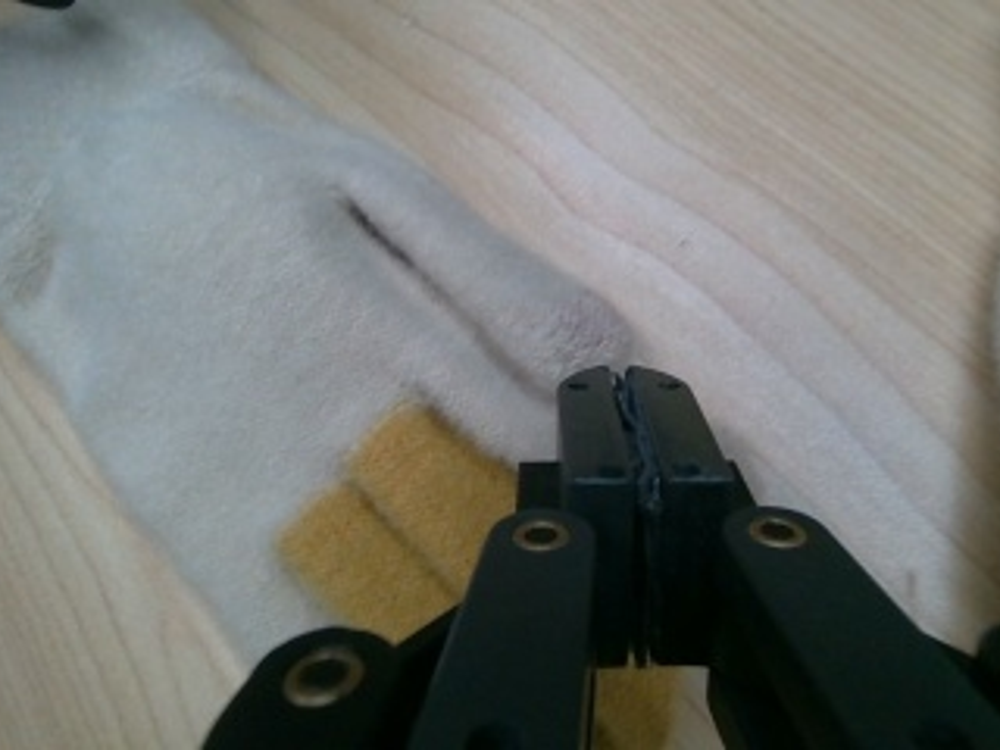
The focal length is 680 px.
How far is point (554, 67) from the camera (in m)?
0.161
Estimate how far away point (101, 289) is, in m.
0.129
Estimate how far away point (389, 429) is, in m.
0.112
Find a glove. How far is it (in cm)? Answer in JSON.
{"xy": [251, 289], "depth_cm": 12.0}
